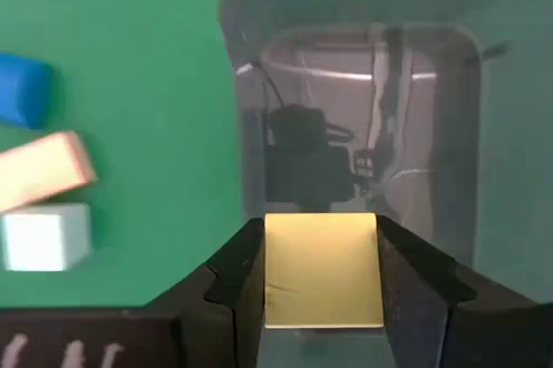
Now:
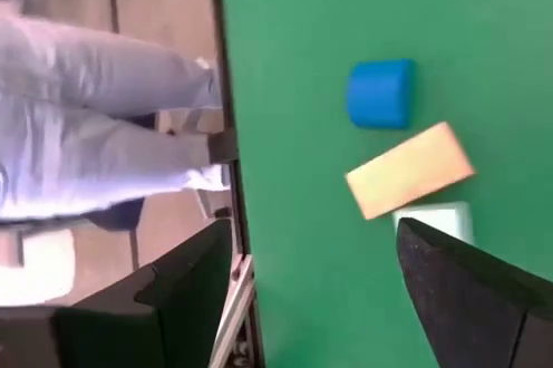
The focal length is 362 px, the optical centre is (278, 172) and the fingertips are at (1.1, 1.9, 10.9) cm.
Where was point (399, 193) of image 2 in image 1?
[19, 193]
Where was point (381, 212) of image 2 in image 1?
[0, 210]
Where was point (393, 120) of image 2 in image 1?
[16, 120]
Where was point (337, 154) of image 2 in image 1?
out of view
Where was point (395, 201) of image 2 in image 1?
[14, 200]
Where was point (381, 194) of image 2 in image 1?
[1, 193]
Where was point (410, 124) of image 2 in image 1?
[41, 124]
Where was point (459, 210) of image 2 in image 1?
[76, 212]
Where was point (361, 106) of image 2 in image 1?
out of view
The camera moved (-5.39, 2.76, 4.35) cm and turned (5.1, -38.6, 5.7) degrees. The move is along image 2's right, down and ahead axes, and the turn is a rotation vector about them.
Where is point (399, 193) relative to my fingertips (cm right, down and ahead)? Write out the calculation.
In image 1: (19, 193)
Lens distortion: small
Without the rotation = (19, 193) rotated by (-5.1, 38.6, -5.7) degrees = (300, 230)
Shift in x = 300 - 399 = -99 px
Pixels from centre = 300 - 278 = 22 px
Depth = (focal length * move right - pixels from centre * move ahead) / shift = (362 * (-5.39) - 22 * 4.35) / (-99) = (-1951.18 - 95.7) / (-99) = -2046.88 / (-99) = 20.7 cm
Right of the camera = (x - centre x) * depth / focal length = (399 - 278) * 20.7 / 362 = 6.9 cm
Down from the camera = (y - centre y) * depth / focal length = (193 - 172) * 20.7 / 362 = 1.2 cm
From the fingertips = (right, down, depth) - fingertips = (6.9, 1.2, 20.7) - (1.1, 1.9, 10.9) = (5.8, -0.7, 9.8) cm
Is that point where the fingertips would close? no
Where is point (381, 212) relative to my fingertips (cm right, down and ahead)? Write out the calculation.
In image 1: (0, 210)
Lens distortion: small
Without the rotation = (0, 210) rotated by (-5.1, 38.6, -5.7) degrees = (289, 244)
Shift in x = 289 - 381 = -92 px
Pixels from centre = 289 - 278 = 11 px
Depth = (focal length * move right - pixels from centre * move ahead) / shift = (362 * (-5.39) - 11 * 4.35) / (-92) = (-1951.18 - 47.85) / (-92) = -1999.03 / (-92) = 21.7 cm
Right of the camera = (x - centre x) * depth / focal length = (381 - 278) * 21.7 / 362 = 6.2 cm
Down from the camera = (y - centre y) * depth / focal length = (212 - 172) * 21.7 / 362 = 2.4 cm
From the fingertips = (right, down, depth) - fingertips = (6.2, 2.4, 21.7) - (1.1, 1.9, 10.9) = (5.1, 0.5, 10.8) cm
Is that point where the fingertips would close? no
